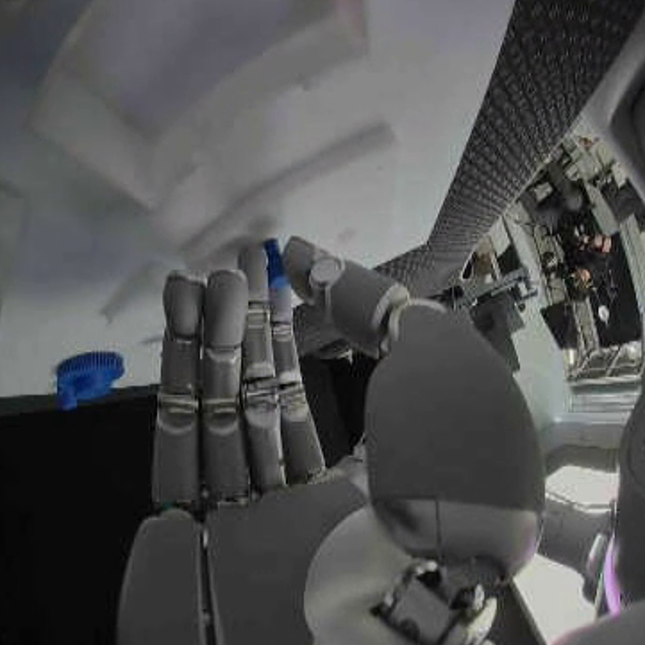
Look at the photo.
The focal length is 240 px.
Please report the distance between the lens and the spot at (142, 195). 70mm
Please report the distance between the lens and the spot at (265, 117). 68mm
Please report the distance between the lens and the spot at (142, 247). 91mm
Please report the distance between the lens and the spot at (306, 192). 104mm
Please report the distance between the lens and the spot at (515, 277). 1016mm
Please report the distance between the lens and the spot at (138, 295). 113mm
